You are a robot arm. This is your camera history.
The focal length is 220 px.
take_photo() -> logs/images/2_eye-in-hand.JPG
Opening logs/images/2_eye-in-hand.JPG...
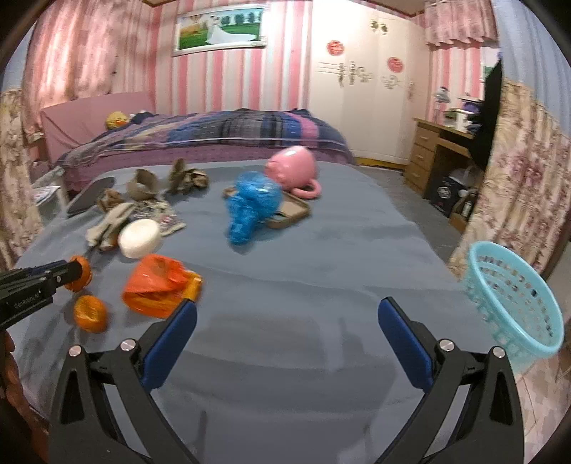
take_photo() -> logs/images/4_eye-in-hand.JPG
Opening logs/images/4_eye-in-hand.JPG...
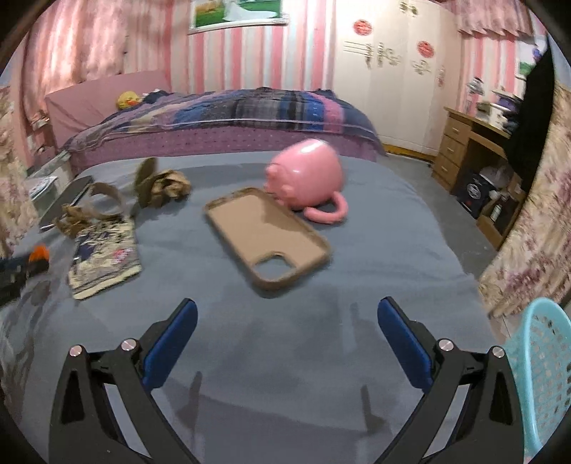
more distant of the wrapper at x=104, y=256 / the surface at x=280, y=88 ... surface at x=280, y=88
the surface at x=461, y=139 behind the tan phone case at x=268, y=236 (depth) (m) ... 1.06
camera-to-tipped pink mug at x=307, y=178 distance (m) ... 0.23
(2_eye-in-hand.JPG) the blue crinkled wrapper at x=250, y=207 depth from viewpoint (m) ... 0.26
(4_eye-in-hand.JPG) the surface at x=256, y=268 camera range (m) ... 0.19
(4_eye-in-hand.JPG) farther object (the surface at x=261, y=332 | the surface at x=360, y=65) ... surface at x=360, y=65
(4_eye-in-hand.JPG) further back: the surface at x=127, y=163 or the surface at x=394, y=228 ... surface at x=127, y=163
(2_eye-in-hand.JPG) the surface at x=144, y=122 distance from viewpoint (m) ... 1.90
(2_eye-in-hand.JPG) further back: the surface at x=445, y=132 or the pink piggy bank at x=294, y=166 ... surface at x=445, y=132
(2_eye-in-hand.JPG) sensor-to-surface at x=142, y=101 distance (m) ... 2.13
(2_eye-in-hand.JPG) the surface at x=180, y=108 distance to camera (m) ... 2.51
